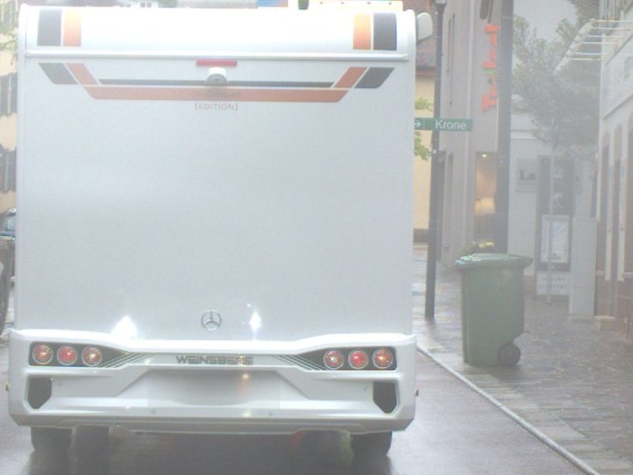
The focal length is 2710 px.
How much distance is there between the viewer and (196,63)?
14577mm

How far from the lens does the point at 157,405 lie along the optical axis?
1452 cm

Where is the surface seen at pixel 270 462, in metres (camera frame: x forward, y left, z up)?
(14.53, 0.25, -1.20)

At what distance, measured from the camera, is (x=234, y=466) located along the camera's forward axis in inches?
574

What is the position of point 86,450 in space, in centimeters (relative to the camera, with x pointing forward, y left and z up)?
(1453, 124, -114)

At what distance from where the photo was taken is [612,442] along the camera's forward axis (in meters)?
17.5

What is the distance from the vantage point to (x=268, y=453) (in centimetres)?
1455

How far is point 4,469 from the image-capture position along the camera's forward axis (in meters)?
15.4

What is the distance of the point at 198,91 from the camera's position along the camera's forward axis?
48.0 ft

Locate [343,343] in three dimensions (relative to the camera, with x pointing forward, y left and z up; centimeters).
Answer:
(1459, -14, -57)

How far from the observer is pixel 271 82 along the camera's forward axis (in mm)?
14626

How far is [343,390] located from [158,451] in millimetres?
1044

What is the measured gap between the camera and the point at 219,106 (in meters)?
14.6
